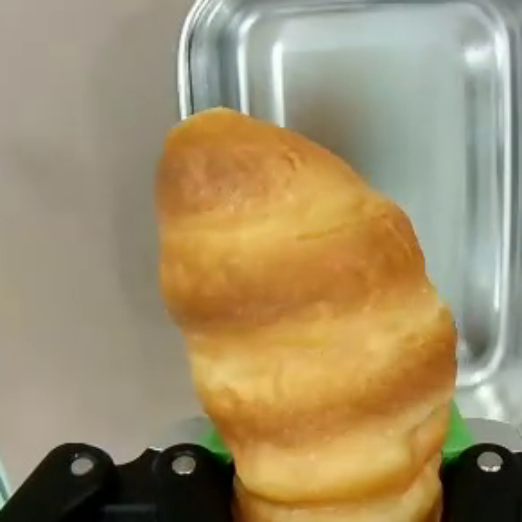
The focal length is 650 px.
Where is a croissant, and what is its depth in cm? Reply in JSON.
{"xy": [304, 329], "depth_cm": 9.3}
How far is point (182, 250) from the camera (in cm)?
9.7
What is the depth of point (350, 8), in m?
0.234
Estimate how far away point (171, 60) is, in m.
0.240
